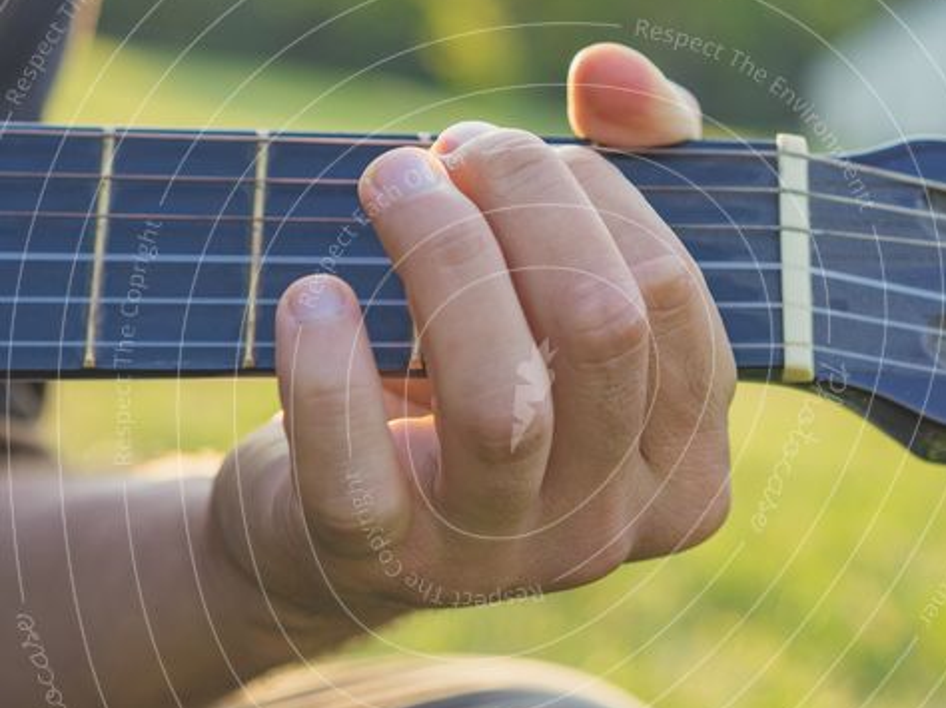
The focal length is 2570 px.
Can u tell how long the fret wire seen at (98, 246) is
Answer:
2.0 inches, roughly.
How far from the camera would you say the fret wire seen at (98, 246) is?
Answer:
I'd estimate 22.0 inches.
